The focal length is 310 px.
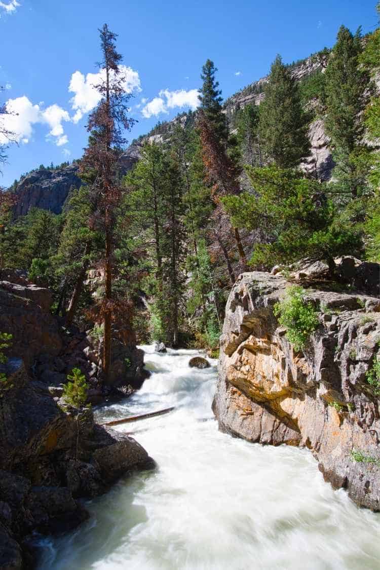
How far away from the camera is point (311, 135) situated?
45.5 m

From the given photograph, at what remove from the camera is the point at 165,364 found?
19875 mm

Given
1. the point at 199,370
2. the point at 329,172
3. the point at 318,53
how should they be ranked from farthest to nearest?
the point at 318,53
the point at 329,172
the point at 199,370

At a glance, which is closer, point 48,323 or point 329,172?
point 48,323

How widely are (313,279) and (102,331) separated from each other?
12.4 metres

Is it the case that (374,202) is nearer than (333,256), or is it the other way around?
(333,256)

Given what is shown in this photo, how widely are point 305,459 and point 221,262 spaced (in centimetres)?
1789

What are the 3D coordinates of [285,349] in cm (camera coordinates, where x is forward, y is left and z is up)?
(987, -301, -203)

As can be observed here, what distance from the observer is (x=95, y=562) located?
604 cm

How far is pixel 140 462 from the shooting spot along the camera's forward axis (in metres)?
9.59

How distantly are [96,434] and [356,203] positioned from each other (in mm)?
17536

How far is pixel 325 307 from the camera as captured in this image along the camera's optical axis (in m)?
8.54

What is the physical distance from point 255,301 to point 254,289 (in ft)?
1.36

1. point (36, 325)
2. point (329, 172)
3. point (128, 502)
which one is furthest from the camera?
point (329, 172)

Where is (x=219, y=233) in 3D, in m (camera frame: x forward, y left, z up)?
(20.62, -1.92, 3.41)

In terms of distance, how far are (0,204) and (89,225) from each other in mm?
7152

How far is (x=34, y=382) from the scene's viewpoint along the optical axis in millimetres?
9453

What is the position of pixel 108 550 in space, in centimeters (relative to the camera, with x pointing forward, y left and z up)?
(633, 165, -538)

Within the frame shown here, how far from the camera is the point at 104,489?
331 inches

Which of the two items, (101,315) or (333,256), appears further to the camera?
(101,315)

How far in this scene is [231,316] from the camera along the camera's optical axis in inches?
495

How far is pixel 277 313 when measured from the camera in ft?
32.1

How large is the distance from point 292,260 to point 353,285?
2031mm
